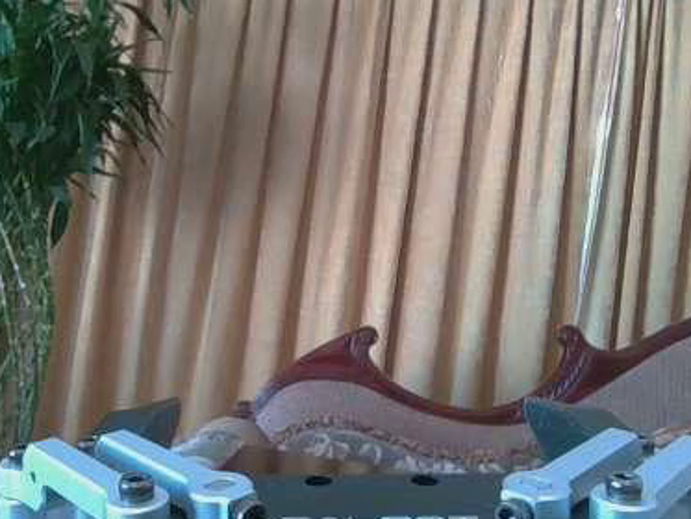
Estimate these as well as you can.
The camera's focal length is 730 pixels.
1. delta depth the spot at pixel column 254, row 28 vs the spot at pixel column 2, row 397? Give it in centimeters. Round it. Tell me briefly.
Something like 61 centimeters.
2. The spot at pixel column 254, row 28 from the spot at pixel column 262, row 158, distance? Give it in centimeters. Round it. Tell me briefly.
Approximately 48 centimeters.
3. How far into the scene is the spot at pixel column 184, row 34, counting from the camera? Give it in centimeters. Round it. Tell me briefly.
Estimated at 265 centimeters.
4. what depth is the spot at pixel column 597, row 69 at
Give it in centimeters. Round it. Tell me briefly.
I'd estimate 256 centimeters.
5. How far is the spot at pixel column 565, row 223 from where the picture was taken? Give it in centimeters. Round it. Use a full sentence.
The spot at pixel column 565, row 223 sits about 254 centimeters away.
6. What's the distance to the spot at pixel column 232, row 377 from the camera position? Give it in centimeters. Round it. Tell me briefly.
About 263 centimeters.
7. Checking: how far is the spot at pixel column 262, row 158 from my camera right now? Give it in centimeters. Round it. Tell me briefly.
262 centimeters or so.
